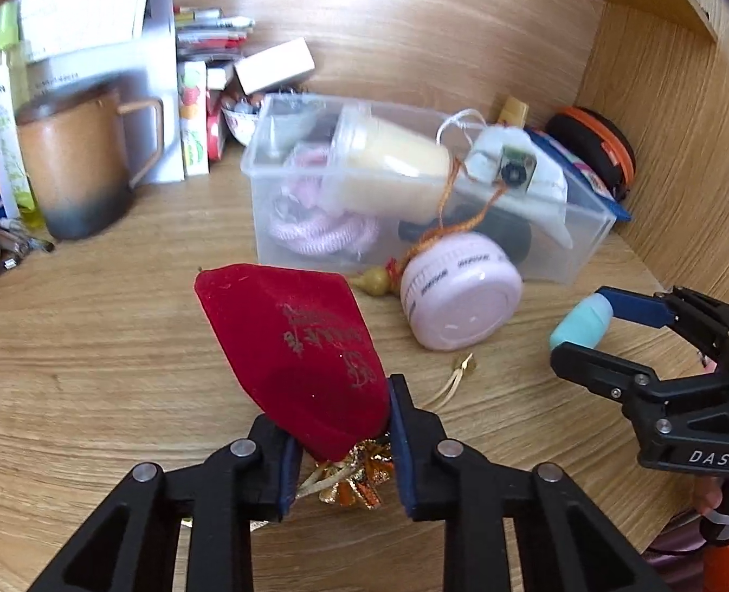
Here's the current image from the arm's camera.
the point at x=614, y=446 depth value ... 6 inches
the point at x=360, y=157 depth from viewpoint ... 6 inches
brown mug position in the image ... x=77, y=168
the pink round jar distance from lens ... 6 inches
